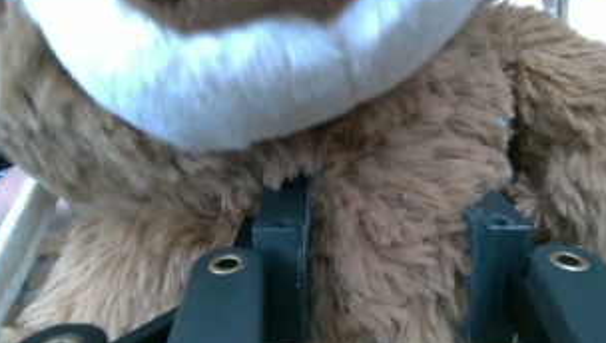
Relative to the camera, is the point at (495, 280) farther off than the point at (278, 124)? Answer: No.
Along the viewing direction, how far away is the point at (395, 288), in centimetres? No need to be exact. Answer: Measured from the camera, the point at (395, 288) is 8 cm away.
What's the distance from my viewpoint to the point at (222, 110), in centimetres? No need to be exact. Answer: Measured from the camera, the point at (222, 110) is 9 cm away.
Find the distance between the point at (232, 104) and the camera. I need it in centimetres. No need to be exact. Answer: Relative to the camera, the point at (232, 104) sits at a depth of 9 cm.
